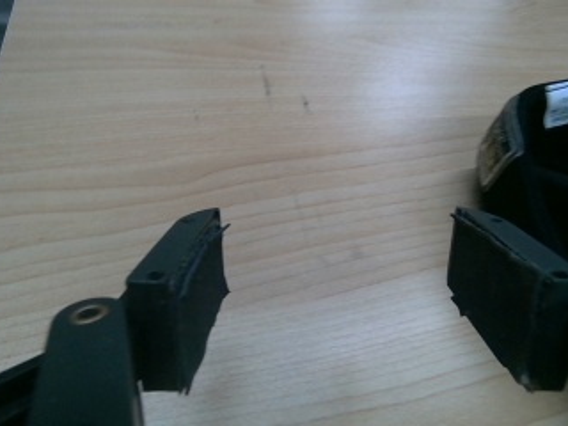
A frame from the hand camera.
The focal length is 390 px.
(1) If I drew a straight line from the spot at (316, 361) to the spot at (465, 171), how long would it be in cm?
Solution: 13.4 cm.
(2) Of the two, the spot at (274, 63) and the spot at (465, 171), which is closest to the camera?
Solution: The spot at (465, 171).
(3) Where along the depth axis is the spot at (471, 302), counting from the camera in cm?
Solution: 9.1 cm.
